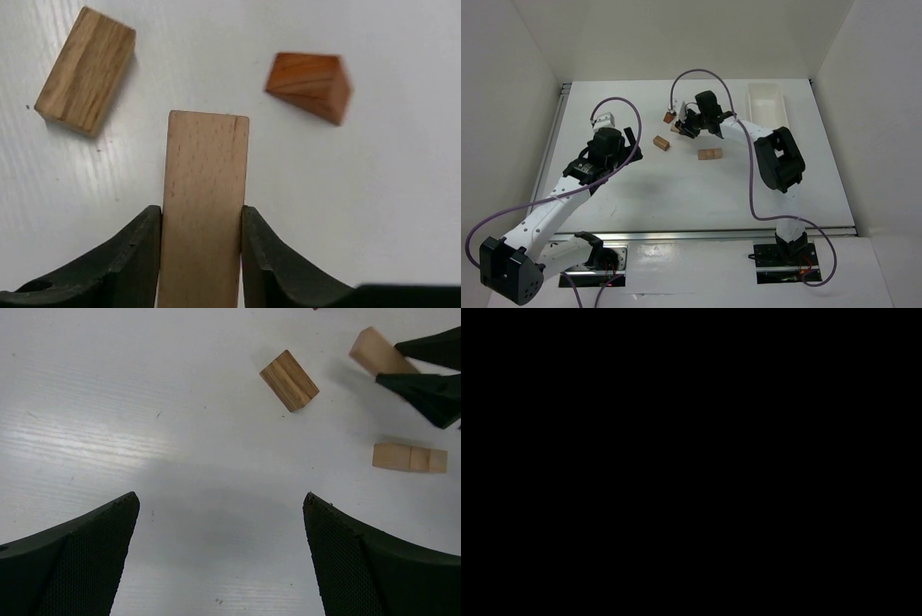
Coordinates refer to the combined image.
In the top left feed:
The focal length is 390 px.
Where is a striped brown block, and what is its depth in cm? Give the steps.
Location: (86, 70)
Edge pixels: (63, 125), (114, 20)
Size in pixels = sqrt((114 - 63)^2 + (125 - 20)^2) = 117 px
Physical size: about 6.0 cm
Distance = focal length * physical size / size in pixels = 390 * 6.0 / 117 = 20.0 cm
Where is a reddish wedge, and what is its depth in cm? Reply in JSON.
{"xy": [312, 85], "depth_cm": 23.4}
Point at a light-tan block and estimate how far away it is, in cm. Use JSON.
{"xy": [205, 180], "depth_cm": 14.5}
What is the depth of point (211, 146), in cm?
14.5
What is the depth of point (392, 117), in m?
0.272
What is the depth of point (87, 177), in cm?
21.8
